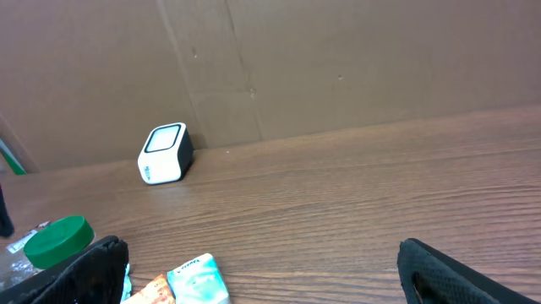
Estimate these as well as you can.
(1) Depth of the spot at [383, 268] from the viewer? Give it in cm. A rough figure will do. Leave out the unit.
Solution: 28
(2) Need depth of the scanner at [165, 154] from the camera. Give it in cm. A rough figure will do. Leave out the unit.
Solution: 55
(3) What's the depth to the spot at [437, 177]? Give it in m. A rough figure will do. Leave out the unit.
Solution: 0.39
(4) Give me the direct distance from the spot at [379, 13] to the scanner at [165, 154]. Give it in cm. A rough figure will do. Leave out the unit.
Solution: 49
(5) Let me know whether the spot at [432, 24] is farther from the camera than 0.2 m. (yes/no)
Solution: Yes.
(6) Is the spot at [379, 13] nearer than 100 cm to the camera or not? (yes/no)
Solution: Yes.
